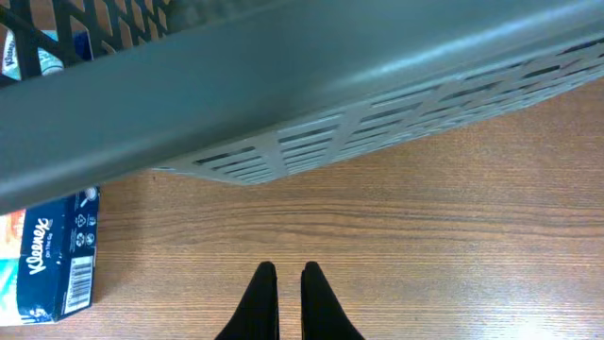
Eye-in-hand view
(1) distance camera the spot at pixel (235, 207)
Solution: The spot at pixel (235, 207) has a depth from the camera of 12.4 inches.
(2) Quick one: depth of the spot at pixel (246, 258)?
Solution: In camera coordinates, the spot at pixel (246, 258) has a depth of 12.0 inches.
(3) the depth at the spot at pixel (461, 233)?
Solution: The z-distance from the camera to the spot at pixel (461, 233) is 12.0 inches.
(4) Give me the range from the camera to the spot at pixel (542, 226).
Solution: The distance between the lens and the spot at pixel (542, 226) is 12.0 inches.
